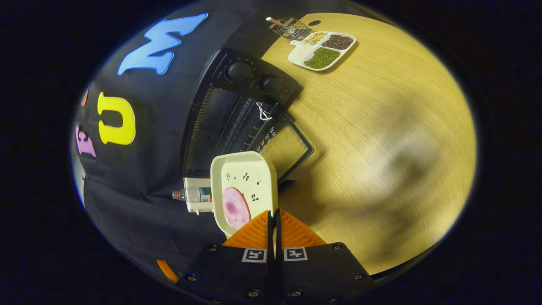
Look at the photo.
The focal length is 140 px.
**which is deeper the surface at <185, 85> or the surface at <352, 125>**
surface at <185, 85>

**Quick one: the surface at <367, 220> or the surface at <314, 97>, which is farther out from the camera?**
surface at <314, 97>

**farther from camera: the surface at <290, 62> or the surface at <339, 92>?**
surface at <290, 62>

